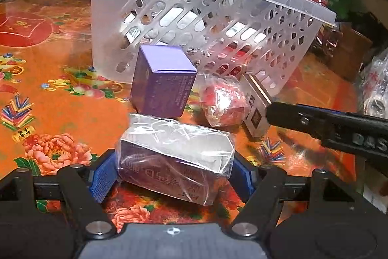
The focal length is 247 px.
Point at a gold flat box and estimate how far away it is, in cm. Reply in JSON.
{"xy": [255, 108], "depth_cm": 21.3}
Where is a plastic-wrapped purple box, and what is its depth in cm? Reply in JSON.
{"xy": [176, 161], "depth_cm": 12.4}
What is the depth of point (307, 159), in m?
0.218
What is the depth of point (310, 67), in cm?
45.5
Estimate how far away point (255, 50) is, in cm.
25.0
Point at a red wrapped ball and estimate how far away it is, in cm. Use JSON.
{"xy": [222, 103], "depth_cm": 20.9}
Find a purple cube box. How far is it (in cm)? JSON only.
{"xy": [162, 83], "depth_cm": 18.9}
